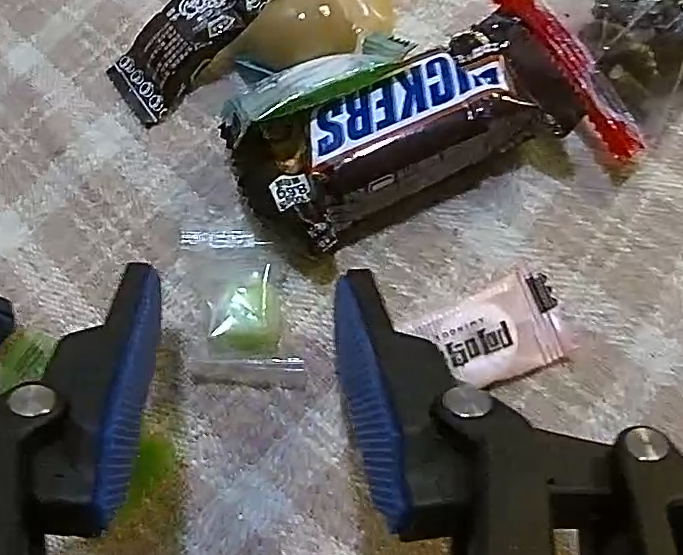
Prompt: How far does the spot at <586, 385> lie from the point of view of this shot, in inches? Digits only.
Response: 5.1

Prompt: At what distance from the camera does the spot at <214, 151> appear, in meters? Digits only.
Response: 0.155

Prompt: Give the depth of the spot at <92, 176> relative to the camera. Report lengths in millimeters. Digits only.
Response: 154

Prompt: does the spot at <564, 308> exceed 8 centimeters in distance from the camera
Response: yes

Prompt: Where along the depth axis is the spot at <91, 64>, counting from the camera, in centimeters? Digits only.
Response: 16.6

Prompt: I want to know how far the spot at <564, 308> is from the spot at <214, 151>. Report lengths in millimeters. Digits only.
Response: 95

